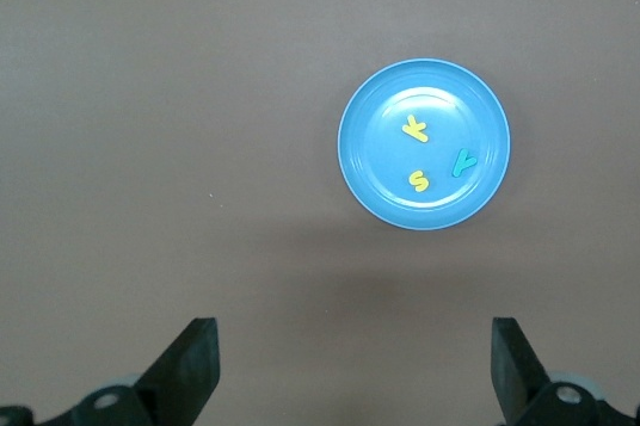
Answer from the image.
Tell me the sideways distance I'd have to cover to line up with the blue plate at pixel x=423, y=139. I need it in inches. A rough figure will do. 2 to the right
For the gripper to line up with the blue plate at pixel x=423, y=139, what vertical move in the gripper's own frame is needed (inches)? A rough figure will do. 2 up
How far away along the pointing direction is the blue plate at pixel x=423, y=139 from the gripper fingertips (inches)? A rough figure will do. Leave out the unit. 15
